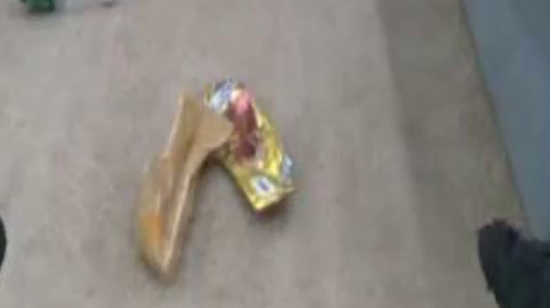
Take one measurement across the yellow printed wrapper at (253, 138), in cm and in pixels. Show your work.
Physical size ≈ 7.5 cm
Opposite edges: (220, 160), (272, 126)
Size in pixels = √((272 - 220)² + (160 - 126)²) = 62 px
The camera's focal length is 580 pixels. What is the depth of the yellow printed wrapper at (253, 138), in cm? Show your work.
Distance = focal length × physical size / size in pixels = 580 × 7.5 / 62 = 70.2 cm
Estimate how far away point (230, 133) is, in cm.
69.1
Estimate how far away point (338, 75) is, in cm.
78.1
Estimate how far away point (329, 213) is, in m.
0.647
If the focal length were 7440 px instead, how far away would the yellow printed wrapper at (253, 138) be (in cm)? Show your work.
Distance = focal length × physical size / size in pixels = 7440 × 7.5 / 62 = 900.0 cm
